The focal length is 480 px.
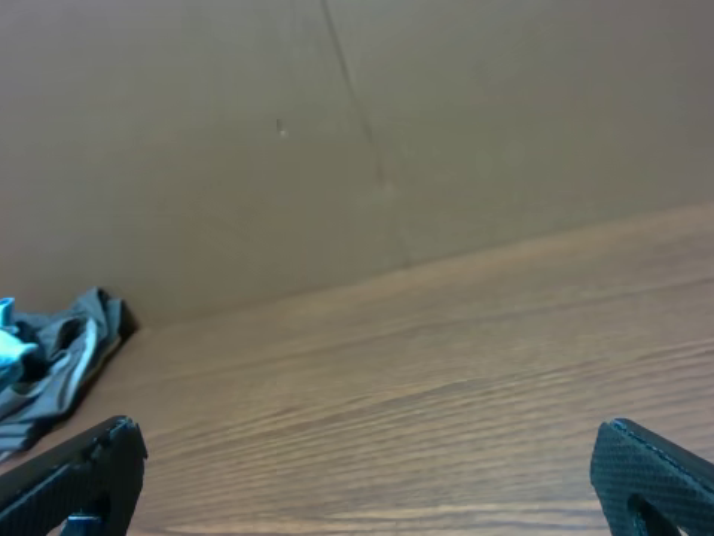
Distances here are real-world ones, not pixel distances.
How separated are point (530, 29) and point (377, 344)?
14.68 inches

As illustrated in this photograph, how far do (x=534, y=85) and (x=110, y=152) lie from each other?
544 millimetres

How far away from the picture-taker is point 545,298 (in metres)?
0.485

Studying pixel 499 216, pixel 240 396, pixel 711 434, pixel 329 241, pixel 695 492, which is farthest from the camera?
pixel 329 241

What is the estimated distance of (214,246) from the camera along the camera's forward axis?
69.2cm

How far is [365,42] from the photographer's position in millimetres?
538

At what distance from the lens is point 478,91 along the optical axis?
1.775ft

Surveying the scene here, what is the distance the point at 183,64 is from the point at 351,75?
0.205 metres

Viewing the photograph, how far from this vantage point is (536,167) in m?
0.569

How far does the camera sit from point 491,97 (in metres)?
0.542

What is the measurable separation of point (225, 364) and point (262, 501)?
0.247 meters

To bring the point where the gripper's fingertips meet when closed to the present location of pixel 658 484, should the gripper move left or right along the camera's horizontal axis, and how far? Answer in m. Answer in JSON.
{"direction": "right", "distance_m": 0.045}

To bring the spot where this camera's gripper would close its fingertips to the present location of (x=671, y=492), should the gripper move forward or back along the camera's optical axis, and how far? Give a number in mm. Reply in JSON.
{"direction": "back", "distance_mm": 24}

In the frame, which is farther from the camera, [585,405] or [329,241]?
[329,241]

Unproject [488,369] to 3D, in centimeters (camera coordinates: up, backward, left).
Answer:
(-8.9, -41.7, -11.5)

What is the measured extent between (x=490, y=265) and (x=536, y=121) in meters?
0.175

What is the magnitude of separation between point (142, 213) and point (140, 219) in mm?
11

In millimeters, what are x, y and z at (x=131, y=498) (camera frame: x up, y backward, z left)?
(-44, -93, 43)

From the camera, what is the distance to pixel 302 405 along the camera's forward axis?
465mm

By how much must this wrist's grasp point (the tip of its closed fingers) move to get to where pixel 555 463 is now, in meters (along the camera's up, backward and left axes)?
(-0.094, -0.217, -0.128)

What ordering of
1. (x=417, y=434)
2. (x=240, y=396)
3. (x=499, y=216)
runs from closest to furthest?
1. (x=417, y=434)
2. (x=240, y=396)
3. (x=499, y=216)

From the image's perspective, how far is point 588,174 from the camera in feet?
1.842

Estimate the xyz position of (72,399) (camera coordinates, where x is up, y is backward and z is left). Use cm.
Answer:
(-16.5, -60.9, 35.7)

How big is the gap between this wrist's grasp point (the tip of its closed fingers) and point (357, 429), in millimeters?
329

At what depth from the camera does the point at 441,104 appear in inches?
21.83

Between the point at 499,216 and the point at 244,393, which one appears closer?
the point at 244,393

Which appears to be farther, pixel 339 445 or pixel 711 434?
pixel 339 445
